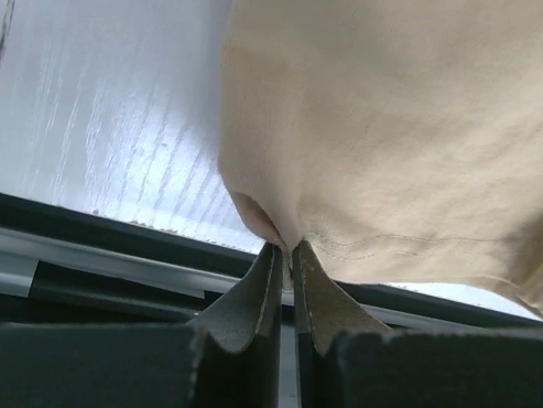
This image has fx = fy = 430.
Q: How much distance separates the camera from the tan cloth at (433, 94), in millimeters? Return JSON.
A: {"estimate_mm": 114}
